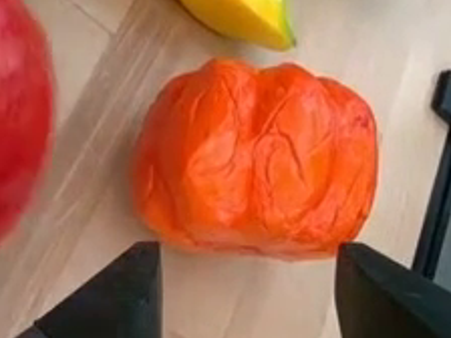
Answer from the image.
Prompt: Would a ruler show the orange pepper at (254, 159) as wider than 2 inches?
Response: Yes

